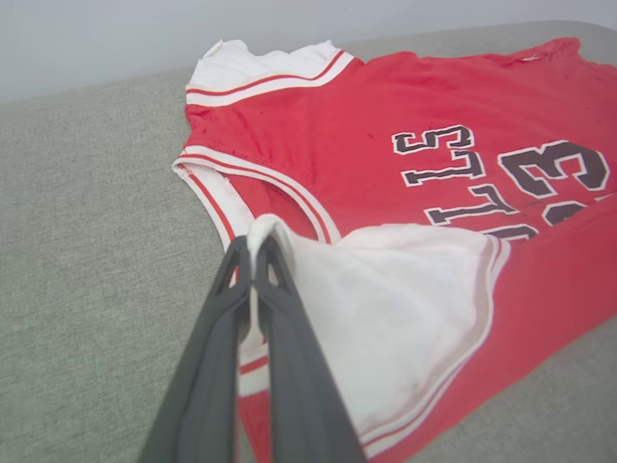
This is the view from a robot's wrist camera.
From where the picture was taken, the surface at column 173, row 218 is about 19 centimeters away.
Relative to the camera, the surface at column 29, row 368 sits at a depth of 14 centimeters.
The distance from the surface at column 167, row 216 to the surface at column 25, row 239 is 9 centimeters.
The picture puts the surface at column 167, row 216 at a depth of 19 centimeters.
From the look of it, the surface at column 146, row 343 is 15 centimeters from the camera.
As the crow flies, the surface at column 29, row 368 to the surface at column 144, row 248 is 8 centimeters.
